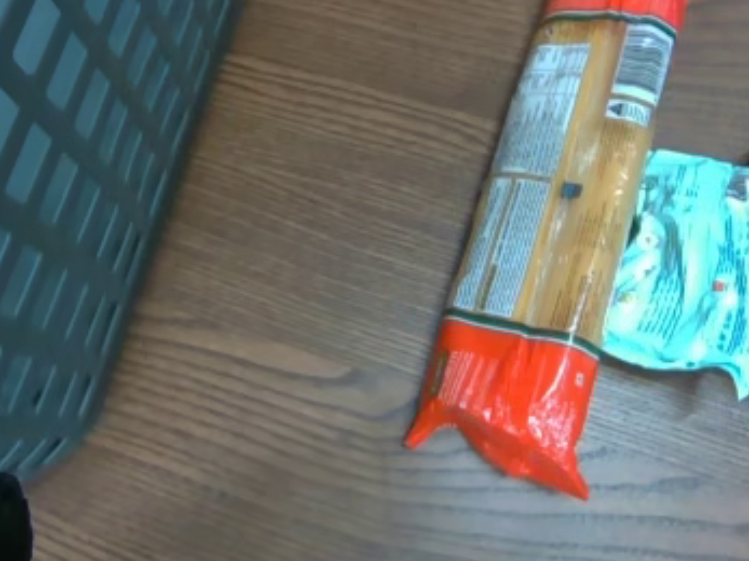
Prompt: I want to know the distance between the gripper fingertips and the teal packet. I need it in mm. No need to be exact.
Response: 285

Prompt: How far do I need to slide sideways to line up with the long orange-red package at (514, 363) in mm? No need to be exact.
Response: right: 61

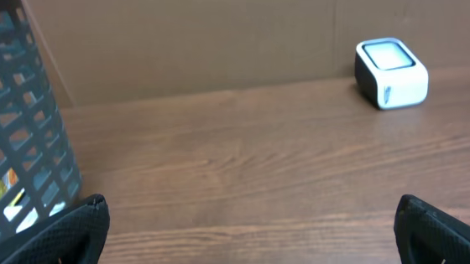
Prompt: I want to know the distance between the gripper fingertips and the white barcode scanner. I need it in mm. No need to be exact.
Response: 447

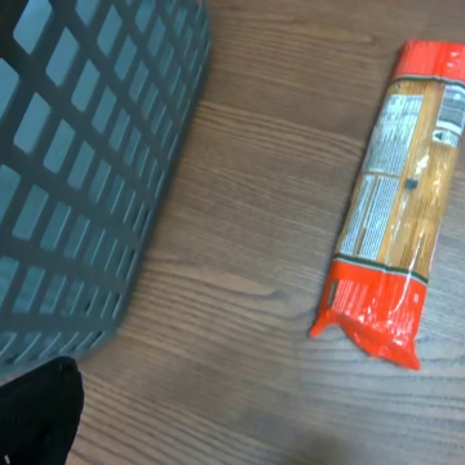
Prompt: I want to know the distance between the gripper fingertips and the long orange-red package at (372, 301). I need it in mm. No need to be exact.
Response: 238

